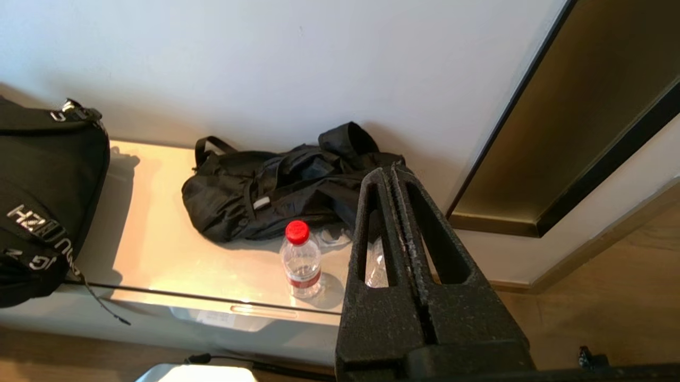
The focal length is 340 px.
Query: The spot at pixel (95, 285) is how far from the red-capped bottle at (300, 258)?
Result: Best guess: 16.3 inches.
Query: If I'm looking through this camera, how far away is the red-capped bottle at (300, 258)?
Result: 19.4 inches from the camera.
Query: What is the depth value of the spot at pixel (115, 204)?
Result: Around 27.8 inches.
